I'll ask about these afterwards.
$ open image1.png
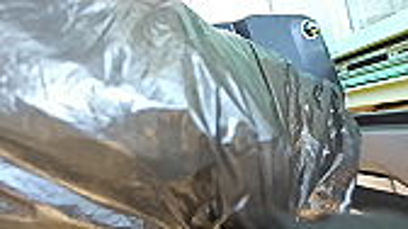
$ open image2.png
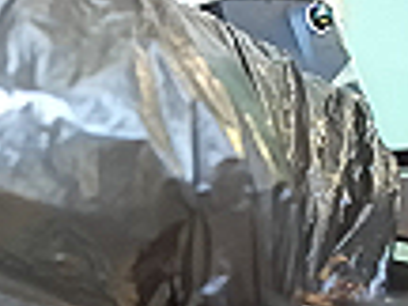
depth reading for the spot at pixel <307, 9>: 618 millimeters
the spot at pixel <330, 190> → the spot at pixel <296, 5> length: 550 millimeters
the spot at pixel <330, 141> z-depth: 158 millimeters
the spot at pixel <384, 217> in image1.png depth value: 69 millimeters
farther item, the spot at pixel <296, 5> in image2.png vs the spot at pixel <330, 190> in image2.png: the spot at pixel <296, 5> in image2.png
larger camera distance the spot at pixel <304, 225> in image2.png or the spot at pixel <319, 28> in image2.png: the spot at pixel <319, 28> in image2.png
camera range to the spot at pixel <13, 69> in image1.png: 88 millimeters
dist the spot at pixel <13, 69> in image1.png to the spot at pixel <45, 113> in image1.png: 22 millimeters
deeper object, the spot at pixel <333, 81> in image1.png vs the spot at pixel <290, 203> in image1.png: the spot at pixel <333, 81> in image1.png
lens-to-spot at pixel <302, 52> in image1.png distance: 577 millimeters
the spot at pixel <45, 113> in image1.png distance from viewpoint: 89 millimeters
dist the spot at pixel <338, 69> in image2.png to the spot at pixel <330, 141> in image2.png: 531 millimeters
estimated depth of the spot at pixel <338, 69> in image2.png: 638 millimeters
